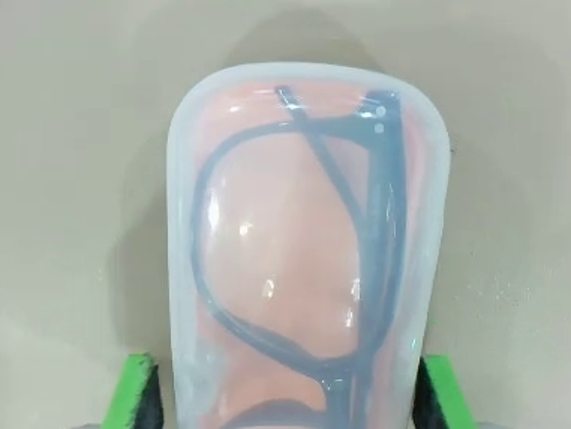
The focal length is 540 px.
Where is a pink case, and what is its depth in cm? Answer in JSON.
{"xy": [297, 243], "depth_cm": 12.0}
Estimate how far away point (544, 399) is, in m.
0.166
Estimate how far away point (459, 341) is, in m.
0.156
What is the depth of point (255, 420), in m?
0.132
